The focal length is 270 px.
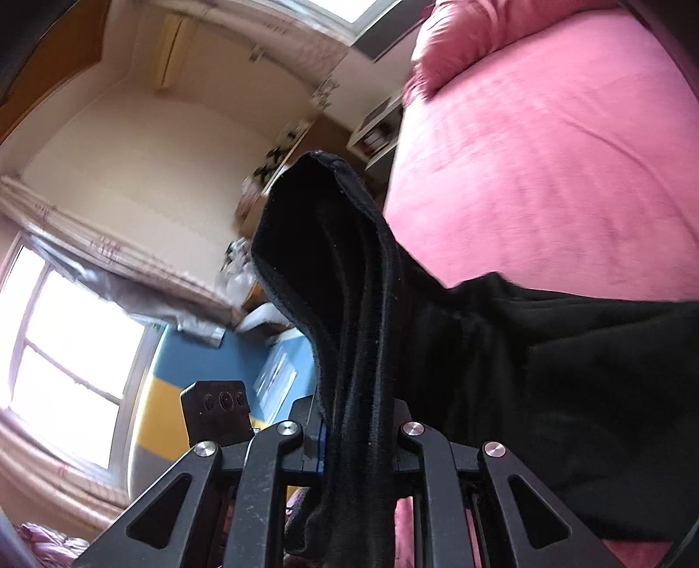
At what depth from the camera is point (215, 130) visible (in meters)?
1.791

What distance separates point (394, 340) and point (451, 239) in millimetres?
337

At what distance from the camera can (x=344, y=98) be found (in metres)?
1.523

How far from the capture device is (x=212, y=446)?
67 millimetres

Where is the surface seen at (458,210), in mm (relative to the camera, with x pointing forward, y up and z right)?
(387, 151, 179)

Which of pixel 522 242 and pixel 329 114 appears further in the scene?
pixel 329 114

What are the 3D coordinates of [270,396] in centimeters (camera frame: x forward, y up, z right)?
(99.6, -36.1, -30.7)

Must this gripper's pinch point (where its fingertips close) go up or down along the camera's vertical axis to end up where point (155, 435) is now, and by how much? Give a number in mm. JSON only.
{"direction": "down", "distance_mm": 639}

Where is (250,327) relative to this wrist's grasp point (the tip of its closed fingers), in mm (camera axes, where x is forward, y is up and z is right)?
(1051, -67, -445)

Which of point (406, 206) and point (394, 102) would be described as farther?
point (394, 102)

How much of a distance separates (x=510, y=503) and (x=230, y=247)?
1.808 meters

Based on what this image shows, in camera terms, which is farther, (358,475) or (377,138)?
(377,138)

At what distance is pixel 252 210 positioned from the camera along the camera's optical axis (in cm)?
154.9

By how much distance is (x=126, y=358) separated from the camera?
113.6 cm

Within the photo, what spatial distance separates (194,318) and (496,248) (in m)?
1.369

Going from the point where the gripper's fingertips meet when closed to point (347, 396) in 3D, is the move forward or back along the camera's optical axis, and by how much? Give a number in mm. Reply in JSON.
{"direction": "back", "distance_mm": 41}

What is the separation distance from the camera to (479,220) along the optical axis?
34.0cm

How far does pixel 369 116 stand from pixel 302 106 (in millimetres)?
620

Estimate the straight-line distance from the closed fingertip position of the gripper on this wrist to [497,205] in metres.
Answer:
0.338

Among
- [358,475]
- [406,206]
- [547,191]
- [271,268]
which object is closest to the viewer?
[358,475]

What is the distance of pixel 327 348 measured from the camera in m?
0.104

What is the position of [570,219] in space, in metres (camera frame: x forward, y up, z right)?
(0.216, 0.098, 0.254)

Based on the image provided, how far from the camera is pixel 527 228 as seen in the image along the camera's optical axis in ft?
0.876

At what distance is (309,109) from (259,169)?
0.645 metres

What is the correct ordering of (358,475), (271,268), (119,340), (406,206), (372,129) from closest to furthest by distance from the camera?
(358,475) < (271,268) < (406,206) < (119,340) < (372,129)

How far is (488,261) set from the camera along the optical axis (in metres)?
0.302

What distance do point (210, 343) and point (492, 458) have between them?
4.671 feet
